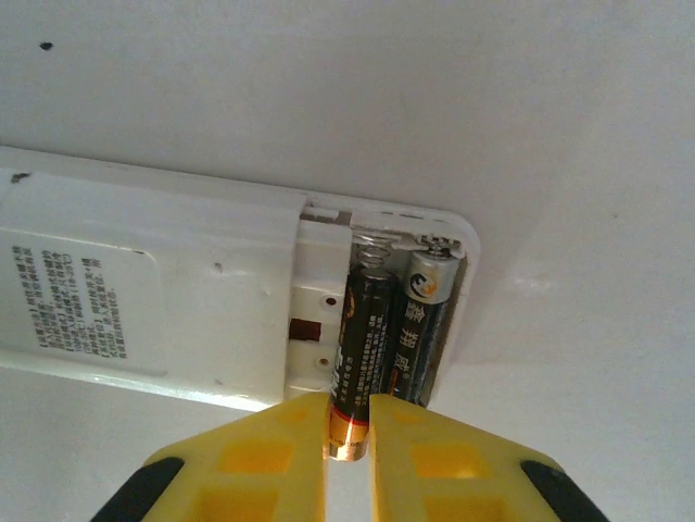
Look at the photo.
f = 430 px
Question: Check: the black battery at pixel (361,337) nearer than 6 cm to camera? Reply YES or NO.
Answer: NO

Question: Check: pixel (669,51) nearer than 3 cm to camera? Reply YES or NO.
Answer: NO

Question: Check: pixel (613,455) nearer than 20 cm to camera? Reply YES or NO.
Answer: YES

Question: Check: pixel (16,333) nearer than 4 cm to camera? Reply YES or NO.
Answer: NO

